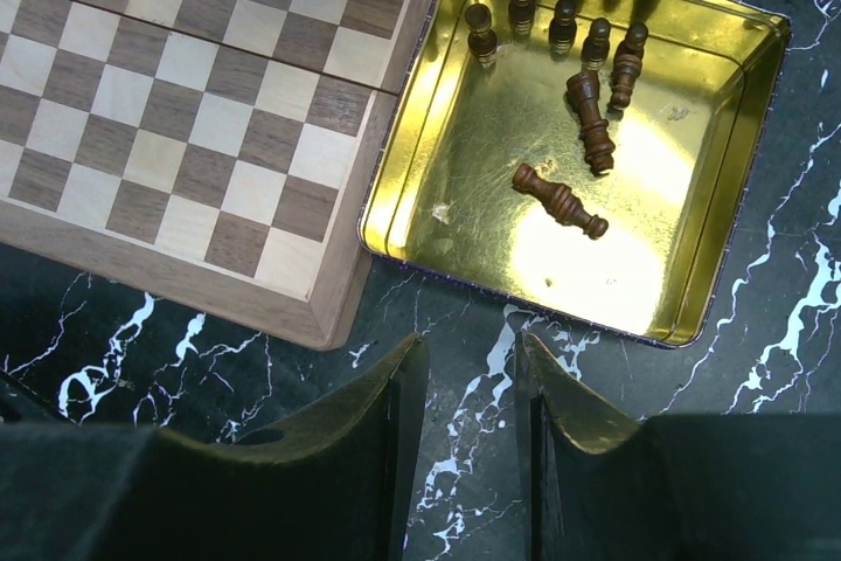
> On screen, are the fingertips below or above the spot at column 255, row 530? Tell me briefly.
The fingertips appear above the spot at column 255, row 530 in the picture.
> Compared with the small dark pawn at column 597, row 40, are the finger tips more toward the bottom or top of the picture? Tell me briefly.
The finger tips are closer to the bottom edge than the small dark pawn at column 597, row 40.
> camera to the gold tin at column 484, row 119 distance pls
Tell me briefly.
Depth: 291mm.
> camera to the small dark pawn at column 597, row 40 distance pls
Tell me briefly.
Depth: 269mm.
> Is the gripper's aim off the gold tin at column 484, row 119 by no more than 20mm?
no
